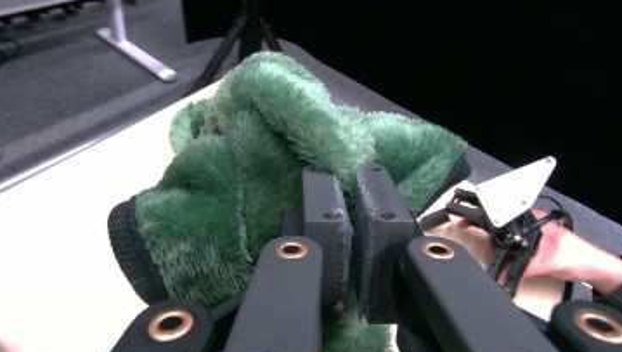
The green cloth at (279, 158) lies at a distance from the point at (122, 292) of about 0.35 m.
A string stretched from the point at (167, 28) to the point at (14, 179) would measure 1.13 m.
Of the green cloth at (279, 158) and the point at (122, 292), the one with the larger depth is the point at (122, 292).
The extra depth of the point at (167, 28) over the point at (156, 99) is 0.39 m.
